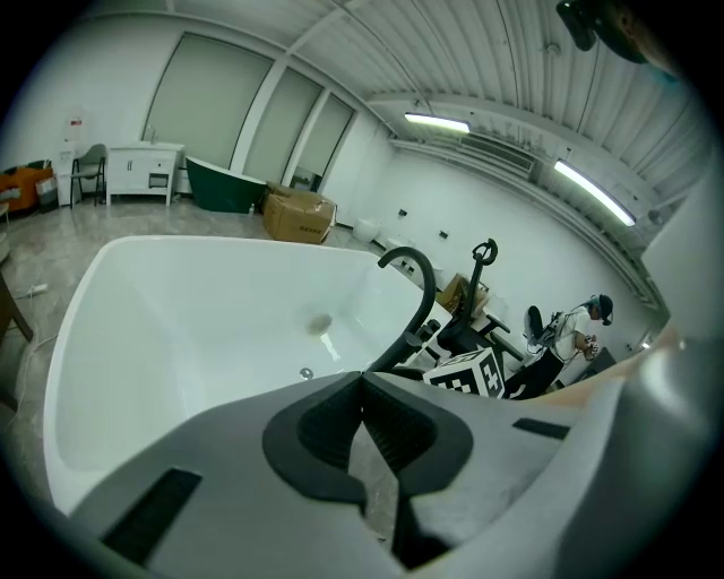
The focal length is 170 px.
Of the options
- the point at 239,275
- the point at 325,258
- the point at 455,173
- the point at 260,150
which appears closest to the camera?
the point at 239,275

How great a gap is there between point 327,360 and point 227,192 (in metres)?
2.58

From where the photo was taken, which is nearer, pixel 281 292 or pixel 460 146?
pixel 281 292

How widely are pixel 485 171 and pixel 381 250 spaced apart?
2639 mm

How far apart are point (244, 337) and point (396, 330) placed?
87.2 centimetres

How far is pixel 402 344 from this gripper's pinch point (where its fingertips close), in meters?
0.15

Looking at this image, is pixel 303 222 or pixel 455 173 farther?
pixel 455 173

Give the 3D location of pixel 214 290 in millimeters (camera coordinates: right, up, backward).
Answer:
(-603, 0, -584)

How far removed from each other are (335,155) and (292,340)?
3693 mm

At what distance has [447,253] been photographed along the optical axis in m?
3.15

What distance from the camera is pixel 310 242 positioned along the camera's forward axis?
7.750ft

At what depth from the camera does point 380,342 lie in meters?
1.12

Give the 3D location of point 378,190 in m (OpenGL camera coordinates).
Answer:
(0.474, 2.573, -4.040)

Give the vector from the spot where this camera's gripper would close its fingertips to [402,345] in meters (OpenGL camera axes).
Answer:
(0.056, -0.031, -0.138)

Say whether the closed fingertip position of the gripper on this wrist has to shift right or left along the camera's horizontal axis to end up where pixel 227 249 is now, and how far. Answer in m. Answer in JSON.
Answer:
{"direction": "left", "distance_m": 0.526}

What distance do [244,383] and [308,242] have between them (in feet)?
6.71

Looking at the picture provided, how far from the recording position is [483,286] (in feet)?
8.75

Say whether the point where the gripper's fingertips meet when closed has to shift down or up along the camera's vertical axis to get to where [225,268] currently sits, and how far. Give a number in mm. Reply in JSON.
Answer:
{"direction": "up", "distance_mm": 140}

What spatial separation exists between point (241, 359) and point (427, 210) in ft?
12.74

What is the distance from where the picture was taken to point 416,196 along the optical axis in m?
3.43

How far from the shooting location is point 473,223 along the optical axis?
9.102ft

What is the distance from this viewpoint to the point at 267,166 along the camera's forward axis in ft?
8.13

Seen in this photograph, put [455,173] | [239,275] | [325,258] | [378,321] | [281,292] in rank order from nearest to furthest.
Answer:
[239,275] → [281,292] → [325,258] → [378,321] → [455,173]

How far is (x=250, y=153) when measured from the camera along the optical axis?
2131 millimetres

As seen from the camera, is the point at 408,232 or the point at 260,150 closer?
the point at 260,150

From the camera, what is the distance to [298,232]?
2113mm

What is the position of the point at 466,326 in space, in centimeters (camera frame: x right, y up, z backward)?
(68.9, -23.5, -99.0)
